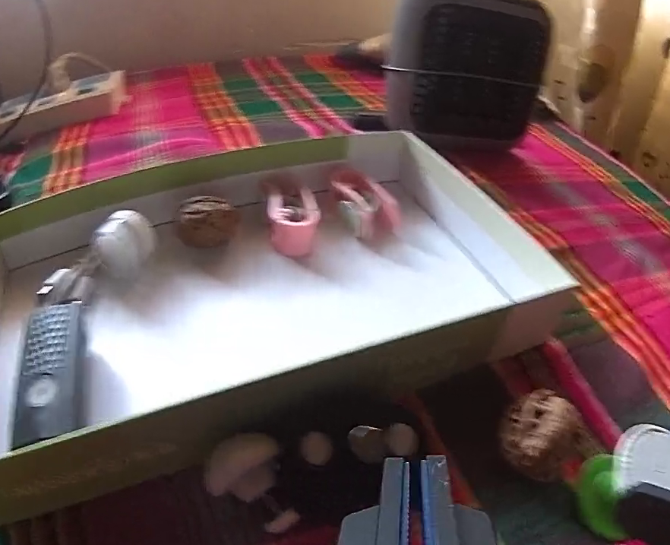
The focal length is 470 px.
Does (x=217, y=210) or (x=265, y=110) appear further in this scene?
(x=265, y=110)

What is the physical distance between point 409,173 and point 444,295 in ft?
0.308

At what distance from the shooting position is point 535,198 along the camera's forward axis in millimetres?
302

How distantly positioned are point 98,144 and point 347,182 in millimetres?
212

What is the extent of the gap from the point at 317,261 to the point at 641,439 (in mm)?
160

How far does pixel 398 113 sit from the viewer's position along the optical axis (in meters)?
0.323

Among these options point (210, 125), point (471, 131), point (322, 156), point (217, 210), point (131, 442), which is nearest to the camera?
point (131, 442)

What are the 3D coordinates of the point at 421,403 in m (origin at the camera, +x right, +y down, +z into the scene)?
(0.031, 0.048, 0.166)

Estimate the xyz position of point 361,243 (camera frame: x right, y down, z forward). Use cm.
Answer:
(1.3, -1.5, 23.8)

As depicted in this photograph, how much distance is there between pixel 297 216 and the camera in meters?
0.230

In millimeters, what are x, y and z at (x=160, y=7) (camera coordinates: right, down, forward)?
(-220, -324, 476)

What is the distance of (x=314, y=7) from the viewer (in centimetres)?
54.0

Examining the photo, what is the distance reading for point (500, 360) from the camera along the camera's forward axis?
183 mm

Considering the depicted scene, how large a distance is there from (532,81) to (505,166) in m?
0.071

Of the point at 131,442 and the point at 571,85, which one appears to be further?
the point at 571,85

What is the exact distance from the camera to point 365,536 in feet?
0.262

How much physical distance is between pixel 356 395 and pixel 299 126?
25.7 centimetres

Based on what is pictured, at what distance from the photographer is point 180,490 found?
13.5 cm

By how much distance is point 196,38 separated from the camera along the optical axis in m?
0.516

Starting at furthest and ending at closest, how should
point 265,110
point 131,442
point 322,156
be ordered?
point 265,110, point 322,156, point 131,442

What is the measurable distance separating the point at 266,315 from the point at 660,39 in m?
0.827

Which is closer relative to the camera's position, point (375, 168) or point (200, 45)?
point (375, 168)

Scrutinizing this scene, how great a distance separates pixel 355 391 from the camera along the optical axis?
150 mm
